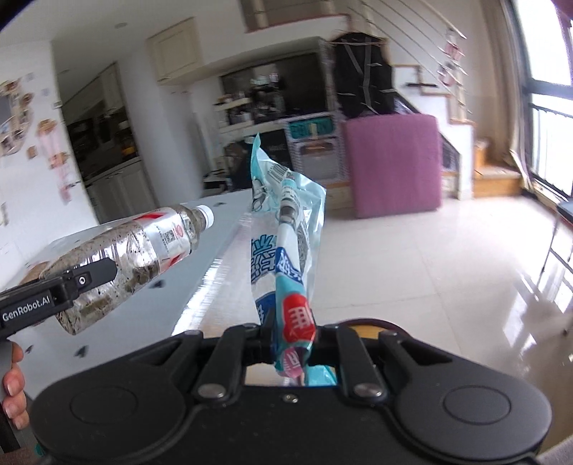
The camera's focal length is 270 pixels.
Of the point at (254,346) and the tiled floor at (447,258), the more distant from the viewpoint is the tiled floor at (447,258).
In the real scene, the tiled floor at (447,258) and the point at (424,184) are separated by 26.7 inches, point to point.
The estimated depth of the point at (232,253) from the camera is 19.9 inches.
Looking at the point at (445,187) and the point at (236,457), what sits nearer the lens is the point at (236,457).
The z-distance from the camera to the point at (424,184) is 71.8 inches.
Seen from the camera, of the point at (318,181) and the point at (264,178) the further one is the point at (318,181).
